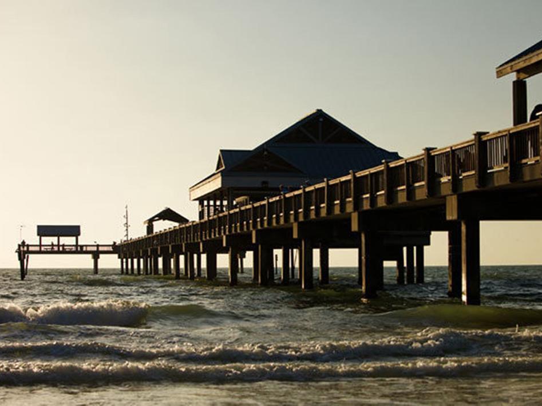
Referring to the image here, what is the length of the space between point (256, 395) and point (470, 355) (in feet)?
18.0

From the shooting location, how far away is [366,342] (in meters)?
19.0

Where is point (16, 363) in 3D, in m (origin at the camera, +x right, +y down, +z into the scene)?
(-4.25, 2.70, 16.91)

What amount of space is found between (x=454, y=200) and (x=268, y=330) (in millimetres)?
7399

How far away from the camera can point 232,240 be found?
200 feet

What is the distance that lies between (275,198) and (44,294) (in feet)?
41.5

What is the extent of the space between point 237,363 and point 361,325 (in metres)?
7.35

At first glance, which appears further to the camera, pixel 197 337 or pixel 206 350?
pixel 197 337

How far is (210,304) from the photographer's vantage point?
3561 centimetres

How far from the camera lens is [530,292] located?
173ft

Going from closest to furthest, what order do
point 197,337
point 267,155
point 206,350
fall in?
1. point 206,350
2. point 197,337
3. point 267,155

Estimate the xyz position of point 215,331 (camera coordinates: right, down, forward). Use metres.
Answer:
(-1.28, 2.98, 23.28)

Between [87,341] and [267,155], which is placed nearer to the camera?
[87,341]

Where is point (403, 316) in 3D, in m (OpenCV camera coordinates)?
(3.46, 2.97, 26.33)

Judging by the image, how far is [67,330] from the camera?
22804 mm

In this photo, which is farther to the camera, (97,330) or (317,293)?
(317,293)

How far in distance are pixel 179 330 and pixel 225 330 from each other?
1.37 m

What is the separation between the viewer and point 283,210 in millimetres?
46372

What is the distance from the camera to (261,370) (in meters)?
16.5

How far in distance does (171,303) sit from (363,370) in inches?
891

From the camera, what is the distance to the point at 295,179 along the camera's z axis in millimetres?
72800

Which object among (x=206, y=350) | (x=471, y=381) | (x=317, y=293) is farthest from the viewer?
(x=317, y=293)

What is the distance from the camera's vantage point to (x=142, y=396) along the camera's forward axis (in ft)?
47.2
